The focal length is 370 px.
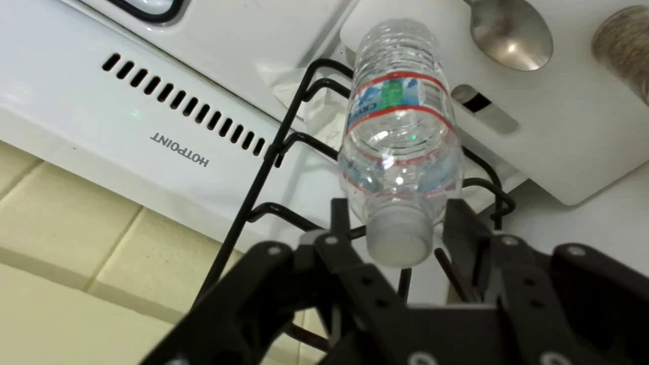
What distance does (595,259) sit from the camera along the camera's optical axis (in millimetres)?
113

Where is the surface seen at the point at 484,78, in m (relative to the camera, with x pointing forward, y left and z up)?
(0.305, -0.129, 0.086)

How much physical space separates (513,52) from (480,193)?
0.541ft

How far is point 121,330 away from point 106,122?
0.149 metres

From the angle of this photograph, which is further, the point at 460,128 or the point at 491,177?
the point at 491,177

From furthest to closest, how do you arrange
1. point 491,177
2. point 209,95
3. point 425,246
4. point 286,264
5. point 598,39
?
1. point 491,177
2. point 209,95
3. point 598,39
4. point 425,246
5. point 286,264

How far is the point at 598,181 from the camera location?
0.357 metres

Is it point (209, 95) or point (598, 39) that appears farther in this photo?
point (209, 95)

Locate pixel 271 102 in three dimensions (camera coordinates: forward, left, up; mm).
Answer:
(344, 52, 75)

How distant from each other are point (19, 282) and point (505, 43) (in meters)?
0.354

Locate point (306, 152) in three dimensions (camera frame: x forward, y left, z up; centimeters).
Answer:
(35.8, 2.0, 3.0)

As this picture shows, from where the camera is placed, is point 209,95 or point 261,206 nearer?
point 261,206

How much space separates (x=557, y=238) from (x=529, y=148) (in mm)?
105

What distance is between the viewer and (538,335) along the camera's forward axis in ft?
0.247

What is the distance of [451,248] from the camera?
16.0 cm

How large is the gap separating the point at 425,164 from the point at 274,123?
210 mm

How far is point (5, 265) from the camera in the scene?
8.88 inches

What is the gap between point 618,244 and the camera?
12.77 inches

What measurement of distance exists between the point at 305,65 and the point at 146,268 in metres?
0.207

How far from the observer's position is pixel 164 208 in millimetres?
294

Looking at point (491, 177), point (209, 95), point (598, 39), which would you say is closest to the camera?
point (598, 39)

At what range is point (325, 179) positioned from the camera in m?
0.359

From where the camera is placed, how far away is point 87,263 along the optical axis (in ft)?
0.858
